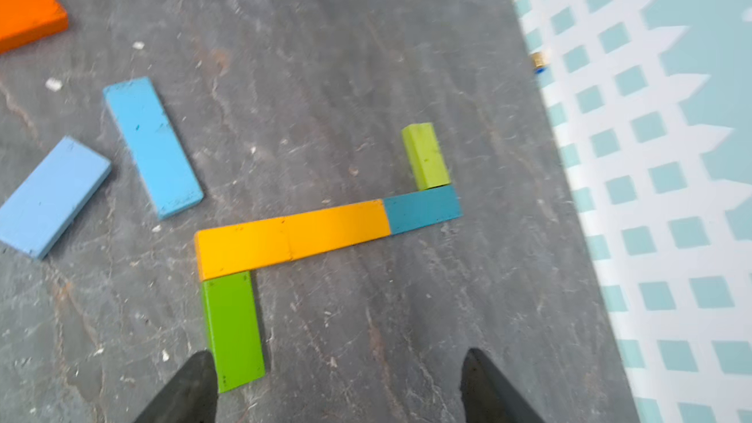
To bring the tool in line with the teal block at (421, 208), nudge it right.
Moving straight along its axis, the tool tip reaches the level of the lime block at (425, 156) after 10.8 inches.
Moving straight along its axis, the tool tip reaches the level of the green block at (232, 329) after 4.2 inches.
The arm's lateral step to align the jaws with the lime block at (425, 156) is 3.1 inches right.
Relative to the end effector, the green block at (232, 329) falls on the left.
To be level with the teal block at (421, 208), the gripper must still advance 9.2 inches.
